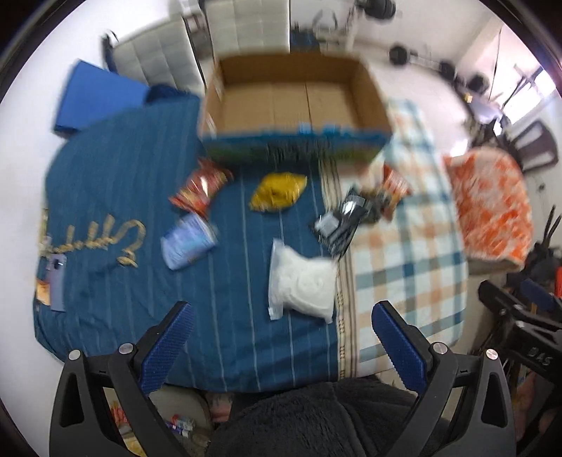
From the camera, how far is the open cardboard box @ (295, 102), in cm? 39.4 cm.
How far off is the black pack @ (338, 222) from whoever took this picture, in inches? 14.5 in.
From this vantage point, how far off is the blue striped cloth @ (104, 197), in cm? 35.2 cm.
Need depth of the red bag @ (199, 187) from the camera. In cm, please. 35.4 cm.
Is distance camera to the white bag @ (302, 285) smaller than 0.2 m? No.
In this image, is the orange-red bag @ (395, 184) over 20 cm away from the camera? Yes.
